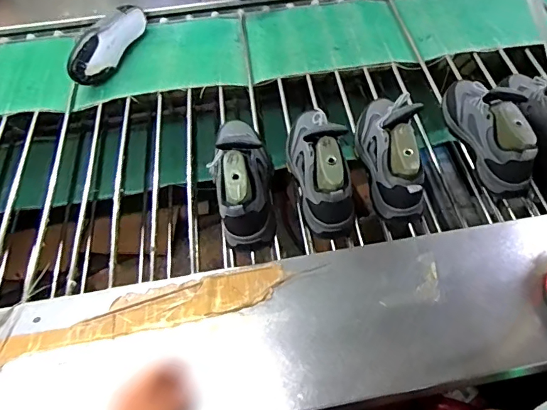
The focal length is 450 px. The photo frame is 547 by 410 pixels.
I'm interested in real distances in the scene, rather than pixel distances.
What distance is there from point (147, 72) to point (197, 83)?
0.12 meters

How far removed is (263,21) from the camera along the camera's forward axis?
47.38 inches

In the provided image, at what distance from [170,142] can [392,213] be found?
0.89 meters

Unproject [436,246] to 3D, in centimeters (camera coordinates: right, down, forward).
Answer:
(27.2, 6.9, 73.2)

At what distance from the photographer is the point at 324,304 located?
693 millimetres

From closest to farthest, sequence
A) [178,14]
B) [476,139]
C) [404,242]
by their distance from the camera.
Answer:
1. [404,242]
2. [476,139]
3. [178,14]

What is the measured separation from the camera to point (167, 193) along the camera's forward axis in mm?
1246

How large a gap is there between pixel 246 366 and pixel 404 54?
81.0 centimetres

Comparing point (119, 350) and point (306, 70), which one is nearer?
point (119, 350)

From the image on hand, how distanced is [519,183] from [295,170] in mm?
408

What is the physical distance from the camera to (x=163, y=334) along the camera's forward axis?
69.4cm

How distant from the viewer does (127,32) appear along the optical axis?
1.10 m

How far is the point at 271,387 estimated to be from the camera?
643 millimetres

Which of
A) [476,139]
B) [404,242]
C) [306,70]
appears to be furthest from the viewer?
[306,70]

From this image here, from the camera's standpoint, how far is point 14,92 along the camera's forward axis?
3.484 feet

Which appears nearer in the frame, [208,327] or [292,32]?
[208,327]

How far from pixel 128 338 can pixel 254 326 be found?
187 mm

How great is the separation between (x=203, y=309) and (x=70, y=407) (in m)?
0.22

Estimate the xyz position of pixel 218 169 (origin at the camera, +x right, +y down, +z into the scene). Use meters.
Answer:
(-0.093, -0.060, 0.779)

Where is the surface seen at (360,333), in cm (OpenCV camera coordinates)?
(13.1, 19.2, 66.9)

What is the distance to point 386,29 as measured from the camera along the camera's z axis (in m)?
1.15

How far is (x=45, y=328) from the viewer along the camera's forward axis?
0.71 m

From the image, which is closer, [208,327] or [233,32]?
[208,327]
